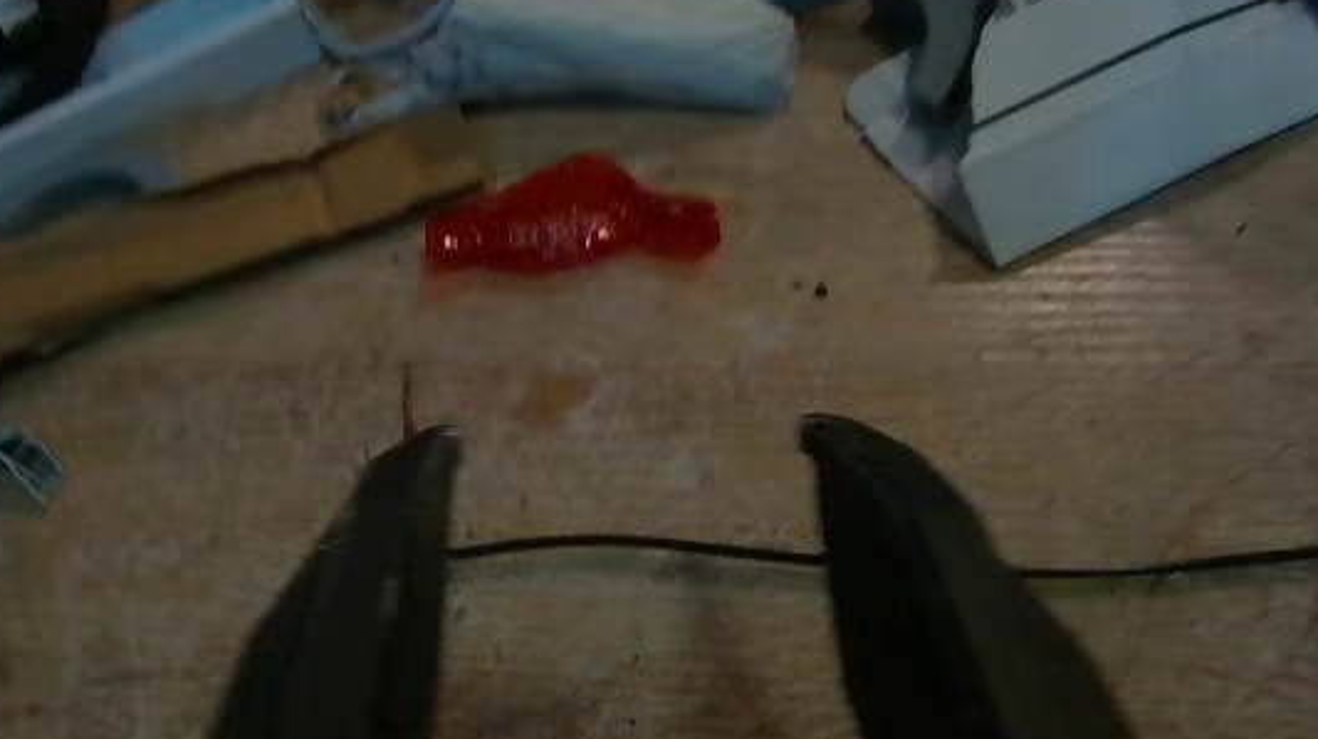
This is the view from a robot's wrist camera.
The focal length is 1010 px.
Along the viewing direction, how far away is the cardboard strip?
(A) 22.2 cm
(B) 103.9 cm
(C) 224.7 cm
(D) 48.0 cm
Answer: (A)
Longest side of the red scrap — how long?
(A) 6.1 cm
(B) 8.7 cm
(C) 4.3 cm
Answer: (A)
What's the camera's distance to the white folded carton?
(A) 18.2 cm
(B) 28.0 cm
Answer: (A)
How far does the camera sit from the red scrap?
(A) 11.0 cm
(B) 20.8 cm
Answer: (B)
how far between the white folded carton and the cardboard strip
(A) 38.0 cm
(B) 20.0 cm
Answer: (B)
